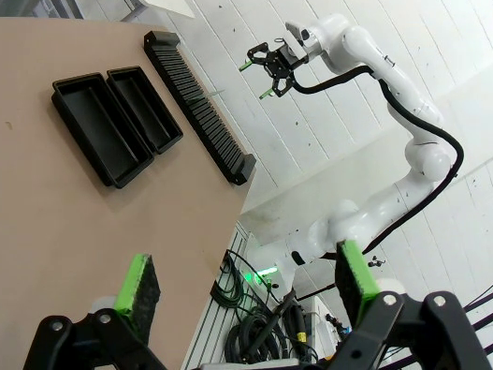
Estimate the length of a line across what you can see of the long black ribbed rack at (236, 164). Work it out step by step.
Actual size ≈ 47.6 cm
Edges: (152, 31), (247, 180)
Apparent size = √((247 − 152)² + (180 − 31)²) = 177 px
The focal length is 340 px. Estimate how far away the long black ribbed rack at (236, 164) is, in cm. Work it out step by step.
Distance = focal length × actual size / apparent size = 340 × 47.6 / 177 = 91.4 cm
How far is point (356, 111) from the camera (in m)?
1.920
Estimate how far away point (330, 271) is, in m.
2.216
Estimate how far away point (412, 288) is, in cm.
215.0
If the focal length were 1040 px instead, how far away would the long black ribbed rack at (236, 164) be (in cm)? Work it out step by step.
Distance = focal length × actual size / apparent size = 1040 × 47.6 / 177 = 279.7 cm
